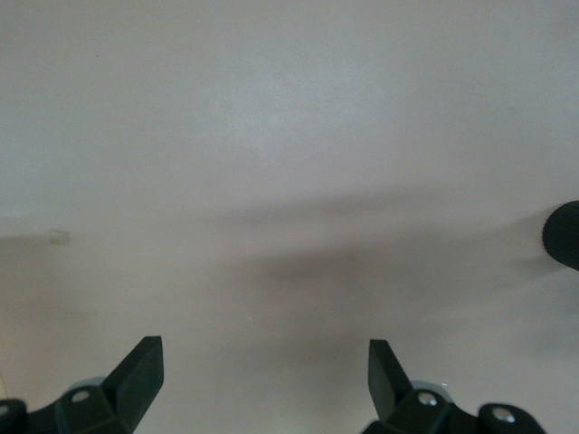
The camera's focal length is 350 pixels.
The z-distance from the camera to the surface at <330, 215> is 493mm.
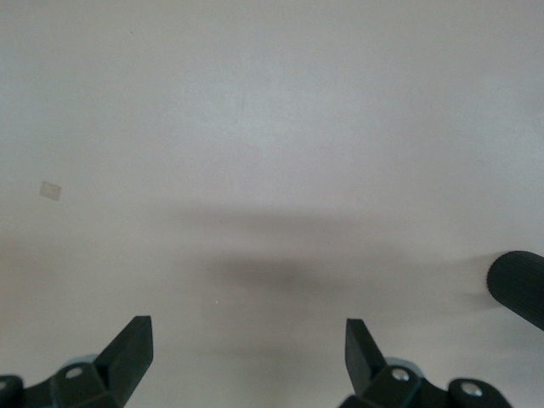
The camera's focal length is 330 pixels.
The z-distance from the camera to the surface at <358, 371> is 127mm.
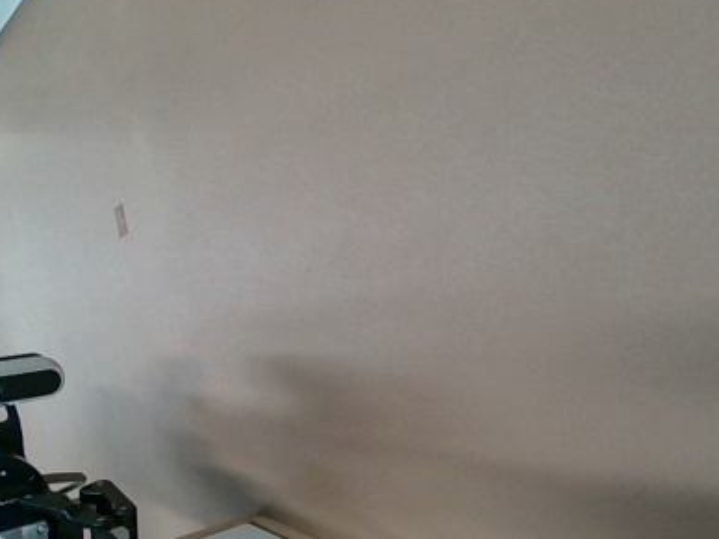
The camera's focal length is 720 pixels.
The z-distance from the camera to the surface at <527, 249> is 316mm.
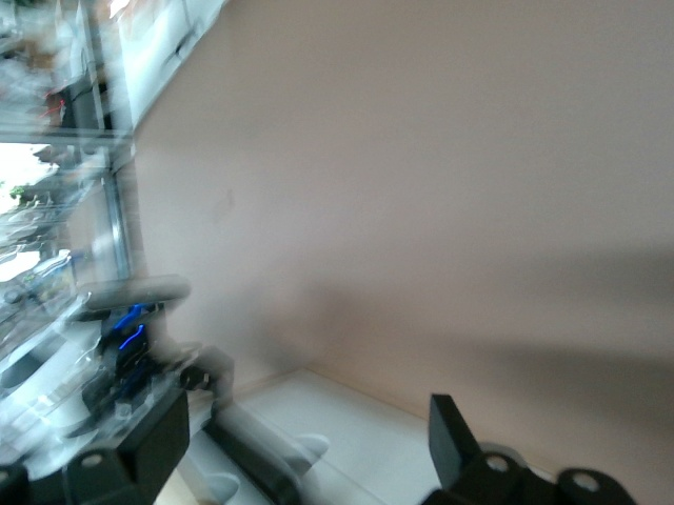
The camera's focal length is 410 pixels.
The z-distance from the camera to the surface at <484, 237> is 301mm.
